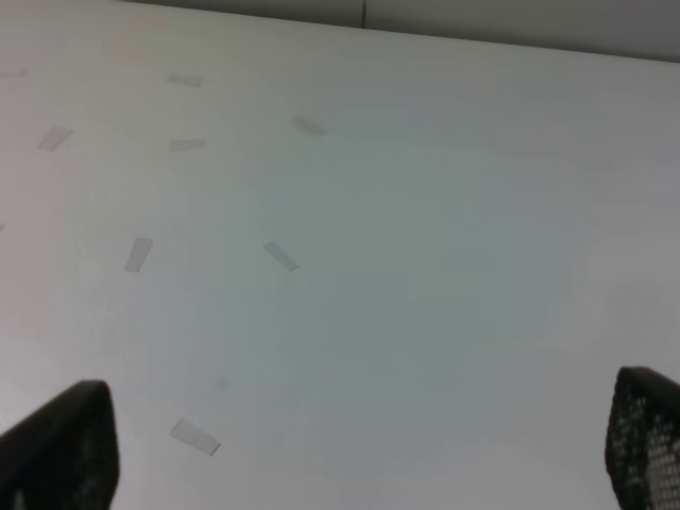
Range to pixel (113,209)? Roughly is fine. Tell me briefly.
Roughly 486 mm.
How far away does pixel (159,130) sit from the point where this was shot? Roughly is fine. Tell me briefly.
I'd estimate 546 mm.
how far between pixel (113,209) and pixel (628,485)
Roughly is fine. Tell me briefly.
Estimated: 439 mm.
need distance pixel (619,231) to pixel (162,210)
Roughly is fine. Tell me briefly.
Somewhere around 346 mm.
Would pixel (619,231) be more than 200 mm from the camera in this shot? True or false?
true
